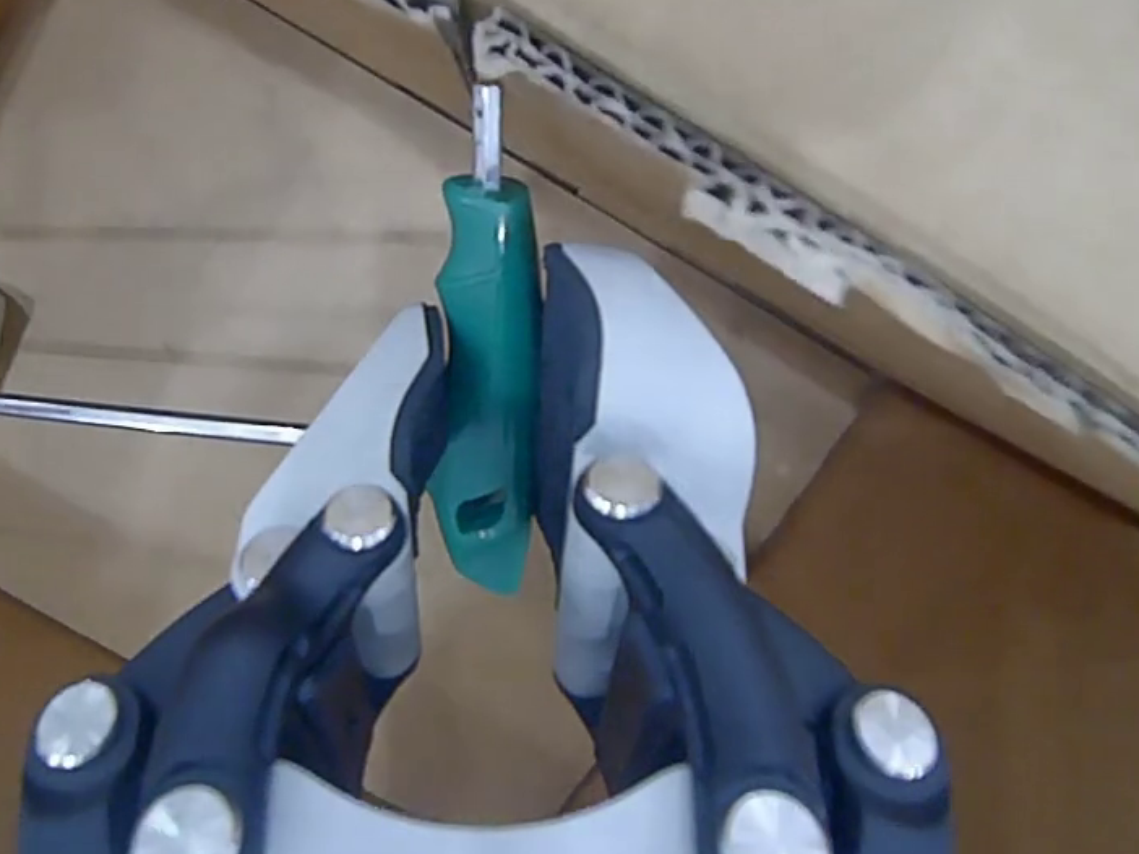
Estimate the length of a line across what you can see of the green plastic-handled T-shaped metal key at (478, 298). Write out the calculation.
Actual size ≈ 1.6 cm
Edges: (439, 297), (539, 300)
Apparent size = √((539 − 439)² + (300 − 297)²) = 100 px
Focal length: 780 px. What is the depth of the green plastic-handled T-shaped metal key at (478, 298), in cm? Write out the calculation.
Depth = focal length × actual size / apparent size = 780 × 1.6 / 100 = 12.5 cm
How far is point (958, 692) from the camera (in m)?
0.158
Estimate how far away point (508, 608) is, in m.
0.262
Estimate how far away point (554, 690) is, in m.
0.268
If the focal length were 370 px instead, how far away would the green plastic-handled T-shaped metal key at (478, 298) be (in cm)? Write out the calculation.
Depth = focal length × actual size / apparent size = 370 × 1.6 / 100 = 5.9 cm
